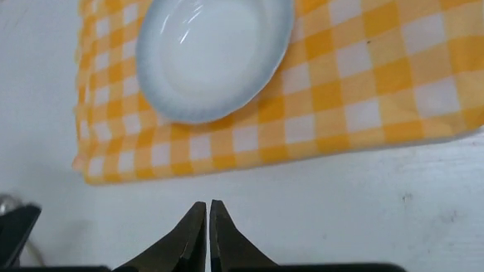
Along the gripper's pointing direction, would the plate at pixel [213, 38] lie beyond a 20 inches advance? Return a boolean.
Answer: False
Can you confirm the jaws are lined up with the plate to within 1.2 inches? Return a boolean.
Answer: False
